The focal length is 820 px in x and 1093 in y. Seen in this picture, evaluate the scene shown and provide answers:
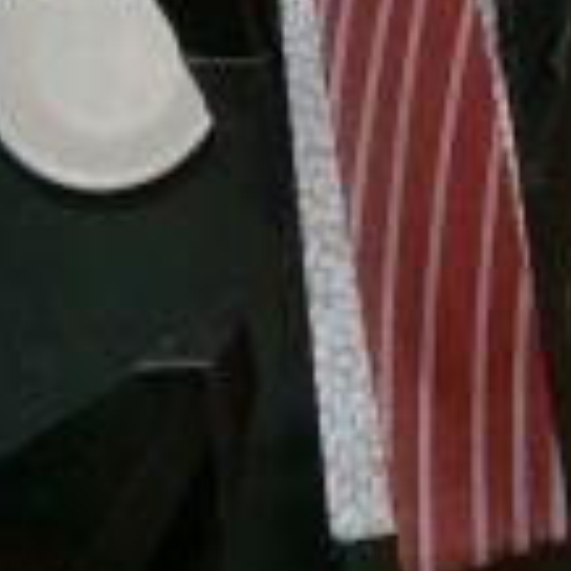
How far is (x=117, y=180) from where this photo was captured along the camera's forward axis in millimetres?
328

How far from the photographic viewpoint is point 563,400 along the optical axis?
32.3 centimetres

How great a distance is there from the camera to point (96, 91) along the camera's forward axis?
0.34 meters

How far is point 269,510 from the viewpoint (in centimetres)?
30.4

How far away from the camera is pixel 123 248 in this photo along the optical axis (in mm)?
330

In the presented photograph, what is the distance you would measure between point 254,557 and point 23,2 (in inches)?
7.69

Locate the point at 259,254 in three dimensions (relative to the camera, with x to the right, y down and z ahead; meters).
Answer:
(-0.010, -0.010, 0.333)

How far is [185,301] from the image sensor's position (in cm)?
32.6

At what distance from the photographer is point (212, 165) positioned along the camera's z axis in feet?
1.13

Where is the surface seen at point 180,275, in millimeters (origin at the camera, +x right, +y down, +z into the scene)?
(-40, -4, 329)

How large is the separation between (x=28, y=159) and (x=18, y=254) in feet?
0.09

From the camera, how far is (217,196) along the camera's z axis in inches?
13.37

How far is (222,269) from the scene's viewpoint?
1.083 ft

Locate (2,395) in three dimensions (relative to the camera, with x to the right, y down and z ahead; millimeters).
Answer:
(-99, 28, 311)
